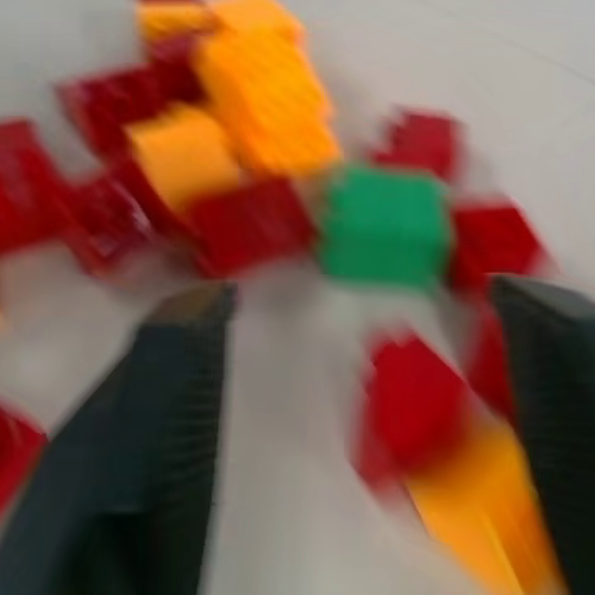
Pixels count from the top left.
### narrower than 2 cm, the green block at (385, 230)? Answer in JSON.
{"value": false}

